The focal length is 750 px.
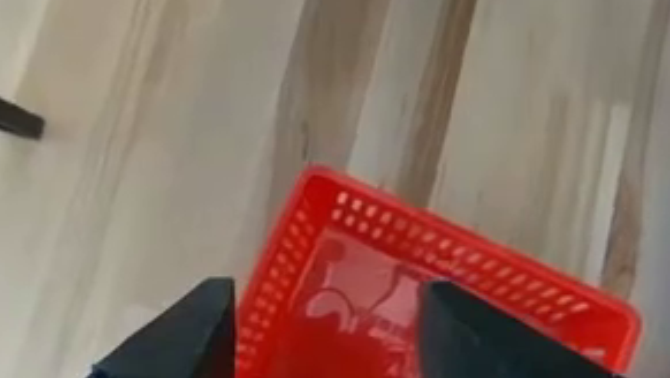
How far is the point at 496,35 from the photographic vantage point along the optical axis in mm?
402

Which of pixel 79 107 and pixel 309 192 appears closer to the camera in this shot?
pixel 309 192

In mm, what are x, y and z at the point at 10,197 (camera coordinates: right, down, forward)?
(-170, 4, 376)

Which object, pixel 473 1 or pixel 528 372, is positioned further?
pixel 473 1

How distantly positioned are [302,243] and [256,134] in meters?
0.068

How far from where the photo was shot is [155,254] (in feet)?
1.227

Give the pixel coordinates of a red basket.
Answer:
(417,339)

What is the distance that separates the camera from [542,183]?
38.8 centimetres

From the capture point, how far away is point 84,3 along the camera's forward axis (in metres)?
0.397

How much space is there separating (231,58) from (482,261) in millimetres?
167

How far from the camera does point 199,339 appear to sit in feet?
0.266

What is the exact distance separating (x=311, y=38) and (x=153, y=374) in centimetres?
34.1

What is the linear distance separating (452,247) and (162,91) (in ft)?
0.562

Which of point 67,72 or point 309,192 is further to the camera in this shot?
point 67,72

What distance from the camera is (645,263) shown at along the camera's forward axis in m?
0.383

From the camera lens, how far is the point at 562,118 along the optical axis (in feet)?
1.295

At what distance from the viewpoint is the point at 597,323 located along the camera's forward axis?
0.331 m

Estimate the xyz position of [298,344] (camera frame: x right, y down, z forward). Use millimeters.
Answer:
(-19, 76, 366)
